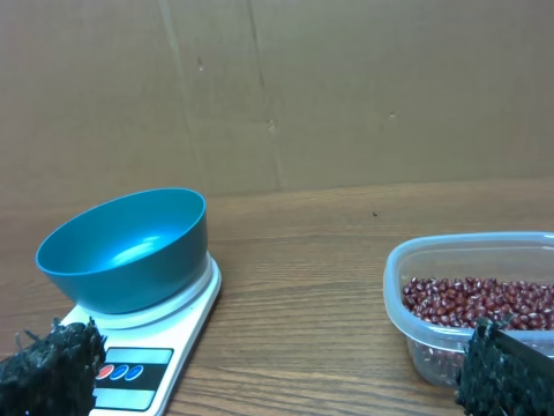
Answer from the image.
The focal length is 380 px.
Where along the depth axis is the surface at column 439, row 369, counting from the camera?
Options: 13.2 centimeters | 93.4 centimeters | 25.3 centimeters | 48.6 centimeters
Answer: 25.3 centimeters
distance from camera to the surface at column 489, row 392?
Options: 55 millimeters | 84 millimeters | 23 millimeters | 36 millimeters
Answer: 84 millimeters
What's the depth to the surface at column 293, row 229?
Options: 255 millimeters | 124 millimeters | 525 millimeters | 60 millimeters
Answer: 525 millimeters
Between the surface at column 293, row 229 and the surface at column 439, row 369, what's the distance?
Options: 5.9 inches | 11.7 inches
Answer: 11.7 inches
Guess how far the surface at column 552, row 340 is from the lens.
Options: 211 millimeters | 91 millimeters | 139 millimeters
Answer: 211 millimeters
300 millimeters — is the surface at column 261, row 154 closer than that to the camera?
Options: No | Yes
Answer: No
